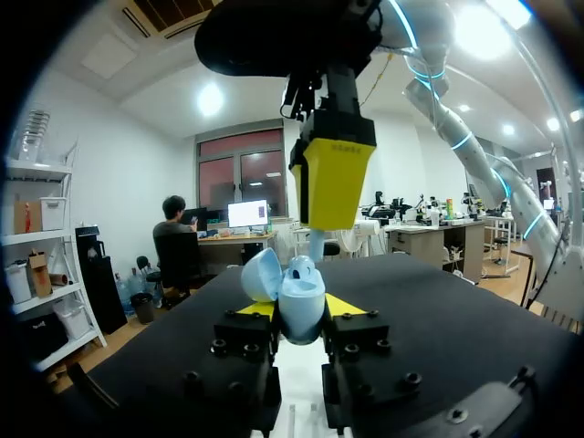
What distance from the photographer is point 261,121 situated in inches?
106.74

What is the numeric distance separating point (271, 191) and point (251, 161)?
0.58 metres

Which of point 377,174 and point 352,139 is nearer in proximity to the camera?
point 352,139

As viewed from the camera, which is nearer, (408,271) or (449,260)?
(408,271)

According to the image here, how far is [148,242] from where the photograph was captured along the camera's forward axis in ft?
6.32

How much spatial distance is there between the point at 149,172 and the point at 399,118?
150.52 inches

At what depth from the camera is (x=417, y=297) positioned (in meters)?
0.30

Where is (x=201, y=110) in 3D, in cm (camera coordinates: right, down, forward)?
(-139.6, -157.7, 209.8)

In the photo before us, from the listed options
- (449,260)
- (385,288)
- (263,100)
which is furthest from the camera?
(263,100)

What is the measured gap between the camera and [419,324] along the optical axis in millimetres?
220

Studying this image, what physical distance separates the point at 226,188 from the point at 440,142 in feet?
11.85

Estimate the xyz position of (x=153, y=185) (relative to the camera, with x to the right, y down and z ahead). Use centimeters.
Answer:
(-207.8, -53.0, 210.1)

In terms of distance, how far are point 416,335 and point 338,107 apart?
0.28 m

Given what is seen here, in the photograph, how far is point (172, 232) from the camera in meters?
1.47

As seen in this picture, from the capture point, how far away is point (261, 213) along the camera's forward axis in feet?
7.40

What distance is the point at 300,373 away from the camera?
162 millimetres

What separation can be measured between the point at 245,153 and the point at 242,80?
1234 millimetres

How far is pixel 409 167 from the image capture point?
7.969ft

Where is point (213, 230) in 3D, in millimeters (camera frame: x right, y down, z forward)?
(-1049, 88, 2164)

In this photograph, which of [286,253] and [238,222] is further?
[286,253]

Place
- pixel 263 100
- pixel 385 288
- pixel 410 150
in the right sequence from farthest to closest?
pixel 410 150 → pixel 263 100 → pixel 385 288

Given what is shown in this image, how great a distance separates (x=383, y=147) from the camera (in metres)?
2.45

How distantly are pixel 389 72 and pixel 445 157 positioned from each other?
1732 mm
